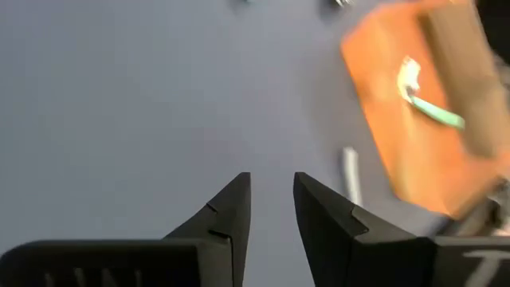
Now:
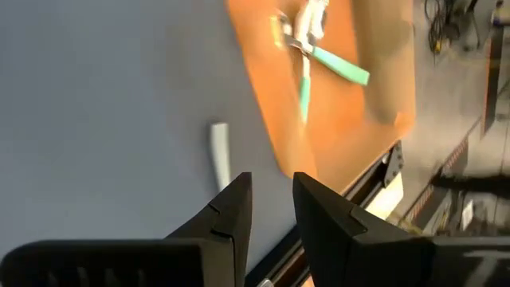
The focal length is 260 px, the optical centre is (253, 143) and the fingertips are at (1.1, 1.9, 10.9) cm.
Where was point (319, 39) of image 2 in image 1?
[416, 90]
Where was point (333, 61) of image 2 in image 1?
[430, 108]
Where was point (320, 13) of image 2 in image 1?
[415, 73]
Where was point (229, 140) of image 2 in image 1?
[356, 166]
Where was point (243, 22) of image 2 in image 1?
[359, 81]
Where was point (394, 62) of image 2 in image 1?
[482, 106]
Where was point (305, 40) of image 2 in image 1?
[405, 92]
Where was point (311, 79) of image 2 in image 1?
[413, 123]
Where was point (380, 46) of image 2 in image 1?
[466, 96]
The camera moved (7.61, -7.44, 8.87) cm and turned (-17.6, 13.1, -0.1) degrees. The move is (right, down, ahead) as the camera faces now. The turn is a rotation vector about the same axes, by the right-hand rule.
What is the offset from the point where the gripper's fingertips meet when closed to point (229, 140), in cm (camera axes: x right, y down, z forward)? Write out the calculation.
Same point in image 1: (356, 166)
Lens distortion: small
With the camera's turn undone = (356, 166) rotated by (17.6, -13.1, 0.1) degrees = (293, 86)
Parallax in x = 293 - 229 = 64 px
Pixels from centre = 293 - 253 = 40 px
Depth = (focal length * move right - pixels from centre * move ahead) / parallax = (260 * 7.61 - 40 * 8.87) / 64 = (1978.6 - 354.8) / 64 = 1623.8 / 64 = 25.4 cm
Right of the camera = (x - centre x) * depth / focal length = (229 - 253) * 25.4 / 260 = -2.3 cm
Down from the camera = (y - centre y) * depth / focal length = (140 - 143) * 25.4 / 260 = -0.3 cm
From the fingertips = (right, down, depth) - fingertips = (-2.3, -0.3, 25.4) - (1.1, 1.9, 10.9) = (-3.4, -2.2, 14.5) cm
Between the fingers? no
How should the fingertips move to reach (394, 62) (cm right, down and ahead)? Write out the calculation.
Same point in image 1: (482, 106)
Lens distortion: small
With the camera's turn undone = (482, 106) rotated by (17.6, -13.1, 0.1) degrees = (407, 31)
Parallax in y = 31 - 62 = -31 px
Pixels from centre = 31 - 143 = -112 px
Depth = (focal length * move down - pixels from centre * move ahead) / parallax = (260 * (-7.44) - (-112) * 8.87) / (-31) = (-1934.4 - (-993.44)) / (-31) = -940.96 / (-31) = 30.4 cm
Right of the camera: about 16.7 cm
Down from the camera: about -9.7 cm
From the fingertips = (right, down, depth) - fingertips = (16.7, -9.7, 30.4) - (1.1, 1.9, 10.9) = (15.6, -11.6, 19.5) cm
Between the fingers? no
